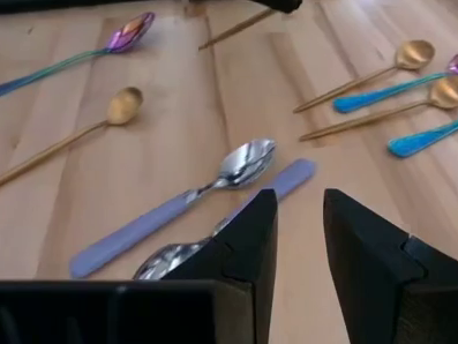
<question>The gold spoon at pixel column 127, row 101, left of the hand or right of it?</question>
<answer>left</answer>
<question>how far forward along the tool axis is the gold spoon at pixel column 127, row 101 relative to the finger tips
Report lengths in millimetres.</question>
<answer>roughly 240 millimetres</answer>
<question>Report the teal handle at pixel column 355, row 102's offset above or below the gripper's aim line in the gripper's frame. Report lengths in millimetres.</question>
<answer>down by 39 millimetres</answer>
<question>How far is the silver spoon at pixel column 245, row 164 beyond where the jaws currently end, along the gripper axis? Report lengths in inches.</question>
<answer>roughly 6.6 inches</answer>
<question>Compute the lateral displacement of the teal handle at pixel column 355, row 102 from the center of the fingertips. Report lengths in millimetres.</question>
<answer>right by 73 millimetres</answer>
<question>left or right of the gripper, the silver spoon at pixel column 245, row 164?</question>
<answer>left</answer>
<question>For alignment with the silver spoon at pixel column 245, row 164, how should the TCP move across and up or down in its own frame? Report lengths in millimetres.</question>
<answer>left by 30 millimetres, down by 65 millimetres</answer>
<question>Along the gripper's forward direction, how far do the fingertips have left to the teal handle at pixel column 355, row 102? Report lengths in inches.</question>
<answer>roughly 10.1 inches</answer>
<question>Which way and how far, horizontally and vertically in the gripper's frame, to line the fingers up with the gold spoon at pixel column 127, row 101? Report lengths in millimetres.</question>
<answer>left by 143 millimetres, down by 34 millimetres</answer>
